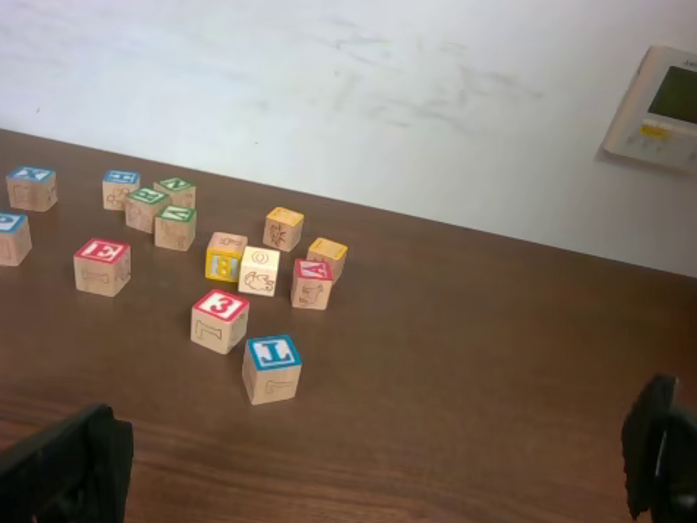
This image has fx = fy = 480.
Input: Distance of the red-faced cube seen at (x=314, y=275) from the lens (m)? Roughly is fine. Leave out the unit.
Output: 0.40
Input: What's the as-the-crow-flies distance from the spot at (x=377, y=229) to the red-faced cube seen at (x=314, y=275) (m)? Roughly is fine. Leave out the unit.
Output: 0.19
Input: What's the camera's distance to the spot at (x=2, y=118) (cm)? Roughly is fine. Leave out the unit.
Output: 58
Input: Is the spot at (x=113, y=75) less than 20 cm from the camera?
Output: No.
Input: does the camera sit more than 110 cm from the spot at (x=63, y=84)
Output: No.
